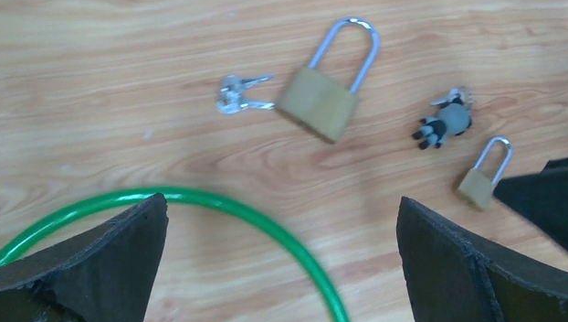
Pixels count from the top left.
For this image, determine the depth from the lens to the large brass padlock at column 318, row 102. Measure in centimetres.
32.1

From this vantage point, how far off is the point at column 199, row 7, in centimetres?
33.7

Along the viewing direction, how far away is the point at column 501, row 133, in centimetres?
36.3

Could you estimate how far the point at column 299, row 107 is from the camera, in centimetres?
31.8

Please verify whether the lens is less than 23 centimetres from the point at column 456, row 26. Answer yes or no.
No

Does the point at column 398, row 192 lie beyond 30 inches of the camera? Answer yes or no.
No

